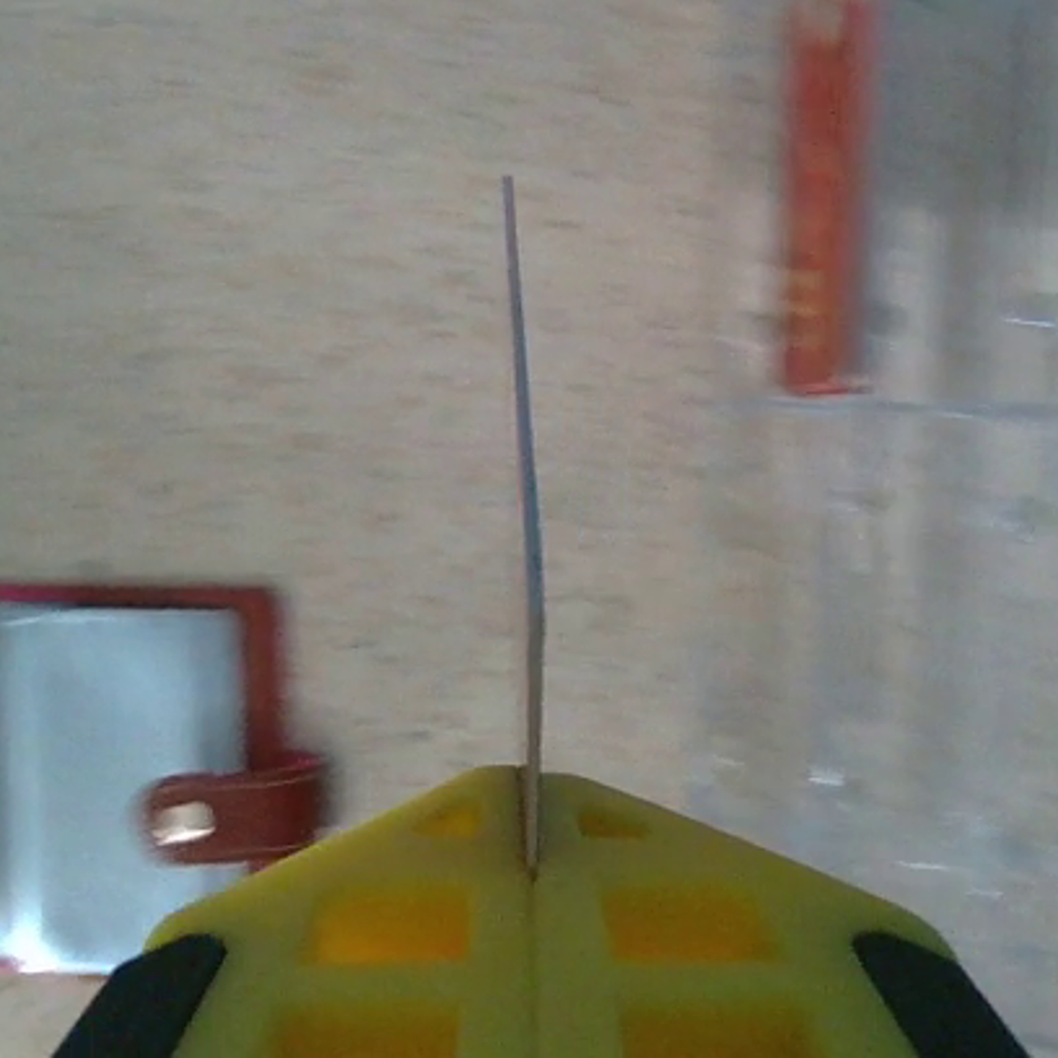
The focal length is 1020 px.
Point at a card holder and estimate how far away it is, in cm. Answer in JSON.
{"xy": [6, 774], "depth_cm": 26.6}
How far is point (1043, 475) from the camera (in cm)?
22.5
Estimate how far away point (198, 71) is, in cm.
26.1
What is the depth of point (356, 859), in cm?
7.3
